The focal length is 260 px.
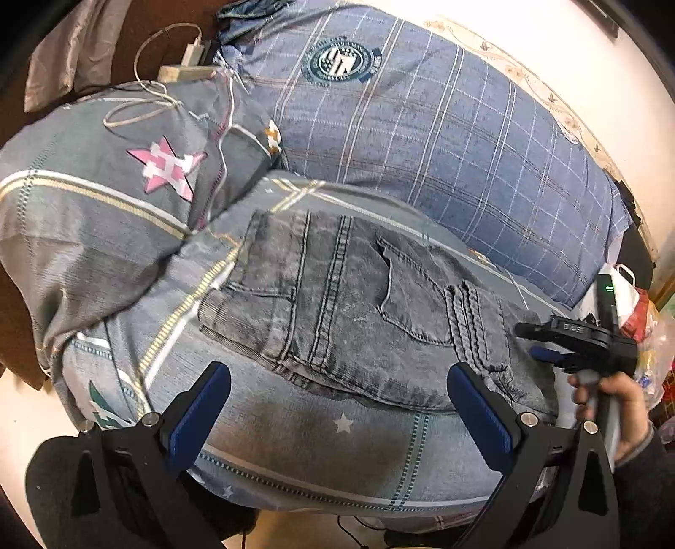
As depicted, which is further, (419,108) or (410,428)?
(419,108)

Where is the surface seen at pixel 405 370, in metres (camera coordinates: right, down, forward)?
(0.049, 0.057, 0.173)

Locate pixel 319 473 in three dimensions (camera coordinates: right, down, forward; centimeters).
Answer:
(-1.1, 13.3, 15.4)

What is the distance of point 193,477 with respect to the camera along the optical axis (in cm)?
12.5

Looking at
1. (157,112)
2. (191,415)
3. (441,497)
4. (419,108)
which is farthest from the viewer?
(419,108)

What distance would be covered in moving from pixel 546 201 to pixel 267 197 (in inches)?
24.22

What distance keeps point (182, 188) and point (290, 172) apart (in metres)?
0.29

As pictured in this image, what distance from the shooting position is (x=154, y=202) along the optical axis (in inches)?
7.49

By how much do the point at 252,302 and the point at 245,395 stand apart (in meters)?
0.07

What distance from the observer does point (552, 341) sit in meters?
0.21

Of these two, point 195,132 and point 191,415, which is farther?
point 195,132

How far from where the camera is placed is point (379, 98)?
394 millimetres

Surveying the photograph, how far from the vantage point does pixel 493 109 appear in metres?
0.38

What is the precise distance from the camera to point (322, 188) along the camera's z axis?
0.42m

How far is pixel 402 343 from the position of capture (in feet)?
0.67

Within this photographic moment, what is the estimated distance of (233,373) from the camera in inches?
6.97

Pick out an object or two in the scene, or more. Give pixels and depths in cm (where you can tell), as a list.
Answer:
- bed (295, 448): 16.0 cm
- grey denim pants (358, 312): 20.0 cm
- white cable (150, 91)
- blue plaid pillow (443, 126): 41.1 cm
- grey pillow (97, 202)

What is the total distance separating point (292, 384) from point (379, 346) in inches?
2.80
